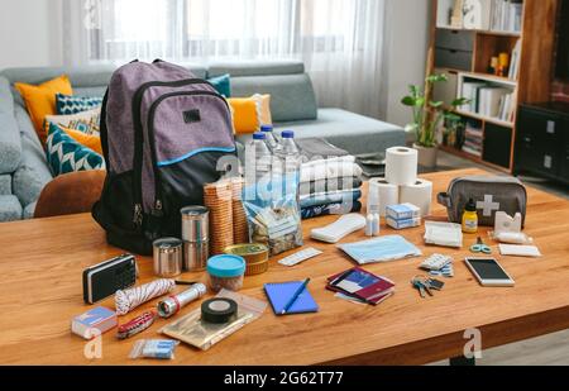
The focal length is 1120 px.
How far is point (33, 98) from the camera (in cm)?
478.2
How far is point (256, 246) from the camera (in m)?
2.516
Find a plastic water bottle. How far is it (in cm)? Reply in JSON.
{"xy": [288, 163], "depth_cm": 265.6}
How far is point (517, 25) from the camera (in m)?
5.679
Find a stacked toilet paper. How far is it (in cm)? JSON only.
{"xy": [400, 184], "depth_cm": 284.6}
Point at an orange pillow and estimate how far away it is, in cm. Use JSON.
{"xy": [43, 100], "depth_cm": 479.1}
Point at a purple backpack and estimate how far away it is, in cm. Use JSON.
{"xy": [158, 149], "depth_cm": 250.7}
